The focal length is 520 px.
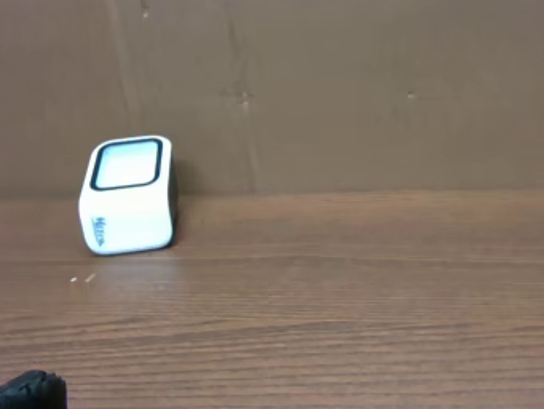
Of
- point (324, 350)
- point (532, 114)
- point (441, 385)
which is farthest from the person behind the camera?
point (532, 114)

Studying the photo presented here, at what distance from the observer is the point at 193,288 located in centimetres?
47.4

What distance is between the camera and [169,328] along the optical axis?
1.395ft

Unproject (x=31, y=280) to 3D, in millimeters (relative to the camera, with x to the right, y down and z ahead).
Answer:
(-234, 74, 524)

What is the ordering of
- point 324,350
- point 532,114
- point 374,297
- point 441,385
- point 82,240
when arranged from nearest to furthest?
point 441,385, point 324,350, point 374,297, point 532,114, point 82,240

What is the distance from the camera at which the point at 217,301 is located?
17.82 inches

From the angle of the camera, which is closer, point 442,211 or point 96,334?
point 96,334

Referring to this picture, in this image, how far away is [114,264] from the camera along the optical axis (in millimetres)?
532

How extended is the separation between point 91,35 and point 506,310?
0.53 meters

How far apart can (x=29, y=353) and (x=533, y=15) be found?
558mm

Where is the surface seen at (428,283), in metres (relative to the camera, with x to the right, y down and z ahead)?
(0.135, 0.068, 0.436)

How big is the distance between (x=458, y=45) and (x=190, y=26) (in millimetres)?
294

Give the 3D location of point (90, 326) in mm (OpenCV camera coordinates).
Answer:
(-149, 101, 439)

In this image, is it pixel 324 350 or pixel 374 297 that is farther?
pixel 374 297

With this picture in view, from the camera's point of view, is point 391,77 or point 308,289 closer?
point 308,289

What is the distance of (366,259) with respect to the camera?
1.588 feet

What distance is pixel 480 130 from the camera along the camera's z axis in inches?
22.28

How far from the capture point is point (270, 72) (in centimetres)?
59.1

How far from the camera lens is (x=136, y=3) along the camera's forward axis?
591mm

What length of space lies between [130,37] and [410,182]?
368mm

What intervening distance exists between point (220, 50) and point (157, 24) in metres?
0.08

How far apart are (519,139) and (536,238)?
0.14 meters

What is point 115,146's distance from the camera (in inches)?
23.40
